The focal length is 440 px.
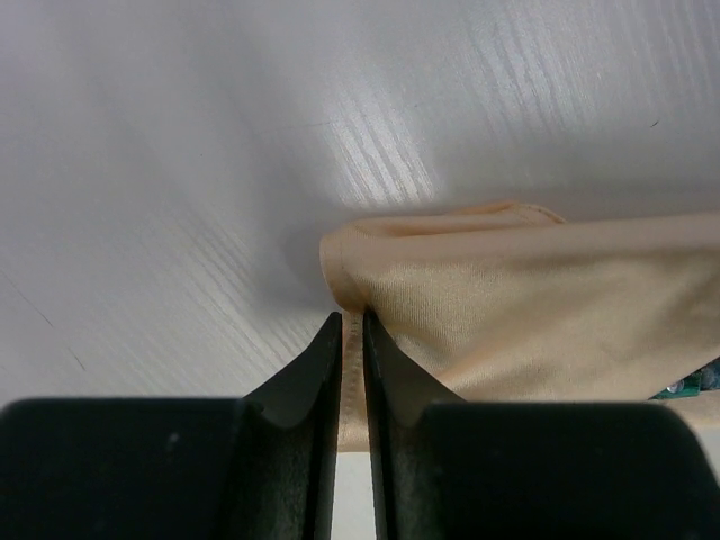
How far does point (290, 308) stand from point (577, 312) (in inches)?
3.85

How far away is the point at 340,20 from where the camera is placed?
0.12 metres

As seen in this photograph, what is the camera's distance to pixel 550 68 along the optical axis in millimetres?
136

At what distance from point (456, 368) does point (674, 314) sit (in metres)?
0.08

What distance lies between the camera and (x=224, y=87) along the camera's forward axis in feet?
0.41

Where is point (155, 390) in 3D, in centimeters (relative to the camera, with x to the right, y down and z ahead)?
(-7.4, 4.3, 15.9)

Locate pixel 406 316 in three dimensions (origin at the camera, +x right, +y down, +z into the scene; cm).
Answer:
(1.5, 1.4, 14.3)

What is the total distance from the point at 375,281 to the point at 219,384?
71 millimetres

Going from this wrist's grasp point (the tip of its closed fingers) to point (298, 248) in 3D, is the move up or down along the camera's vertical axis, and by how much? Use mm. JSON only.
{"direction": "up", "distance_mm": 26}

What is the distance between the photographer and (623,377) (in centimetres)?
15.7

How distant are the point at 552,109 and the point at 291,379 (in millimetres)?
117

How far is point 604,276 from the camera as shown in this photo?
0.470ft

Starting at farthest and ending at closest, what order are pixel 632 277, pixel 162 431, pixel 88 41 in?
pixel 632 277 → pixel 88 41 → pixel 162 431

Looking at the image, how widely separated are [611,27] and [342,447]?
169 mm

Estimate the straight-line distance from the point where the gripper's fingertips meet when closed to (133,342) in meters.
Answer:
0.07

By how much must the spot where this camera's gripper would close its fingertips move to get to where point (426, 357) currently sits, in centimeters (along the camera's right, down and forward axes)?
(2.6, 1.1, 0.2)

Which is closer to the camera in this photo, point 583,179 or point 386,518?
point 386,518

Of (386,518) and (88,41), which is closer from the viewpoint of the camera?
(386,518)

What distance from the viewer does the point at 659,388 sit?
0.16 meters

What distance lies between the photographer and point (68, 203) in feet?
0.43

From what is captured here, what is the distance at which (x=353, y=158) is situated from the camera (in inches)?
5.43

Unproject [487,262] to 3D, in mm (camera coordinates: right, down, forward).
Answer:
(40, -3, 139)

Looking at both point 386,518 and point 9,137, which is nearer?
point 386,518

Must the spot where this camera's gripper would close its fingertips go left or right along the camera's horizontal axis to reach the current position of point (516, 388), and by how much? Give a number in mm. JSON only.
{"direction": "right", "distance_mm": 59}

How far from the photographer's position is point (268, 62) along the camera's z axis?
0.12 m

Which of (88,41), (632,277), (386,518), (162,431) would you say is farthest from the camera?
(632,277)
